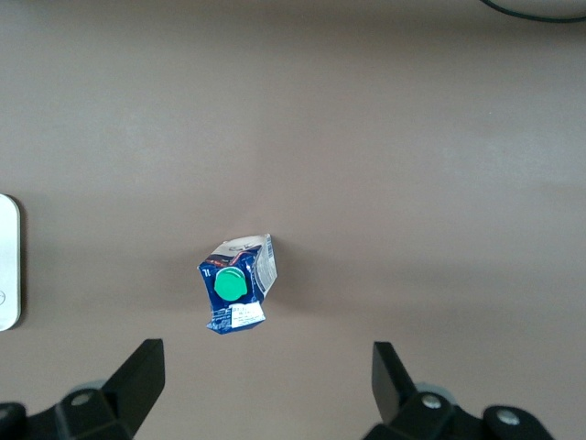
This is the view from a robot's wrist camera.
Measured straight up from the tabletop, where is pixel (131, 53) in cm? 0.0 cm
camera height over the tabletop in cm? 54.7 cm
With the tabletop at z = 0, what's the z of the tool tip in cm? 38.9 cm
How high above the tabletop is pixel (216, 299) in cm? 20.0 cm
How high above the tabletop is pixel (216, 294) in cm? 20.0 cm
